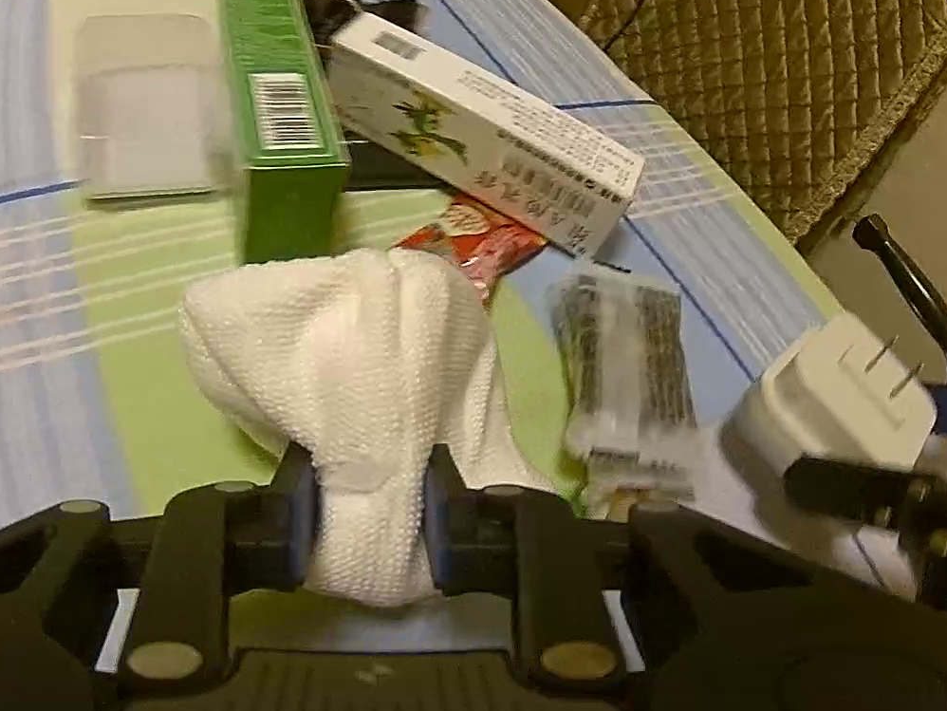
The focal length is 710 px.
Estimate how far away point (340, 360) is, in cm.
13.5
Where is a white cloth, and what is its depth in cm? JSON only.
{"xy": [367, 354], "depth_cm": 13.5}
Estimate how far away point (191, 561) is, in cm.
8.0
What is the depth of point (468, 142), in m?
0.262
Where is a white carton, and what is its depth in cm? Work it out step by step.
Location: (477, 131)
Endpoints: (334, 51), (622, 212)
Size in pixels = √((622 - 334)² + (212 - 51)²) = 330 px
Actual size ≈ 12.4 cm
Depth = focal length · actual size / size in pixels = 710 · 12.4 / 330 = 26.7 cm
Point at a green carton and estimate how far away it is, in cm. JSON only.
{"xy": [293, 161], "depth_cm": 20.2}
